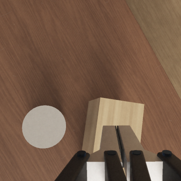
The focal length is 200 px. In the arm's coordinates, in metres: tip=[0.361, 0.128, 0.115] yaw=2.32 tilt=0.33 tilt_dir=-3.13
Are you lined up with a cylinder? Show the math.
Cylinder: at (43, 126)
Going straight down, the gripper lands at: (98, 125)
Offset right in the picture ~ -0.059 m
Offset up in the picture ~ 0.000 m
Picture right, in the arm's axes = (cos(yaw), sin(yaw)) = (cos(2.32), sin(2.32)) = (-0.681, 0.732)
Picture up, in the arm's axes = (-sin(yaw), cos(yaw)) = (-0.732, -0.681)
Move = offset right * picture right + offset up * picture up = -0.059 * (-0.681, 0.732) + 0.000 * (-0.732, -0.681) = (0.040, -0.043) m
Goal = tip + move = (0.361, 0.128) + (0.040, -0.043) = (0.401, 0.085) m
Distance to move = sqrt(0.040**2 + (-0.043)**2) = 0.059 m
Lined up (within 0.02 m)? 0.059 >= 0.02, so no
